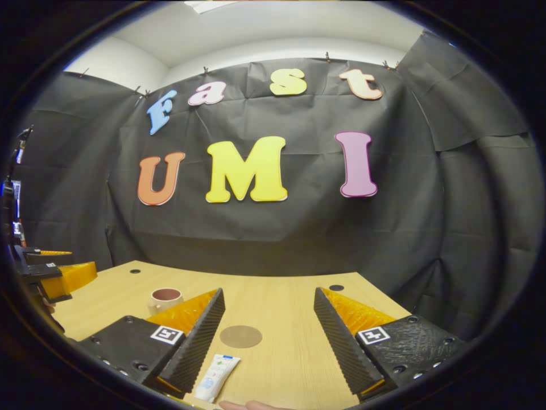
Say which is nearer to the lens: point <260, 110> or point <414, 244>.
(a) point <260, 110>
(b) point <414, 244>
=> (b)
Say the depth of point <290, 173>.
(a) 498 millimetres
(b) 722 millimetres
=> (b)
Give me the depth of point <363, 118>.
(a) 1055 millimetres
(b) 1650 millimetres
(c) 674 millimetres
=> (c)
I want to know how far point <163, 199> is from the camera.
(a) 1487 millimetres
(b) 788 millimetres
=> (b)
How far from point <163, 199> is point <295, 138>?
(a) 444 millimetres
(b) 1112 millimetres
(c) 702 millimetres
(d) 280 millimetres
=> (c)
